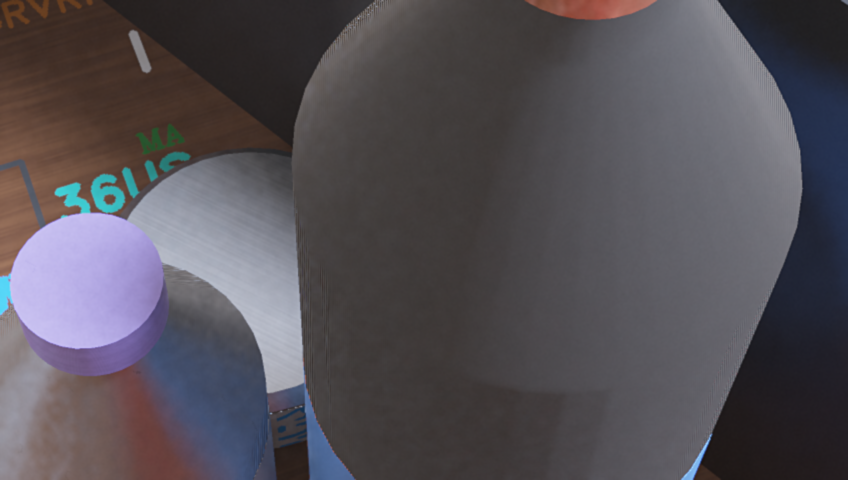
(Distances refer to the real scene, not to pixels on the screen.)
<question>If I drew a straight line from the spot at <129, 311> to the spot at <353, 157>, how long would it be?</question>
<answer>Roughly 3.3 inches.</answer>
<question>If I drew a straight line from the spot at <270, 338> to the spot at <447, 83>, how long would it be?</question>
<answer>Roughly 9.9 inches.</answer>
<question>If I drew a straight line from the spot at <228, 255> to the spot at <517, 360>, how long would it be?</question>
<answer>Roughly 9.7 inches.</answer>
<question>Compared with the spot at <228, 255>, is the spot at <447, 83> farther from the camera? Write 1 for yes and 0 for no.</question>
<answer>0</answer>
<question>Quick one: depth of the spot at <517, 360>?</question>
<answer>Roughly 12.0 inches.</answer>
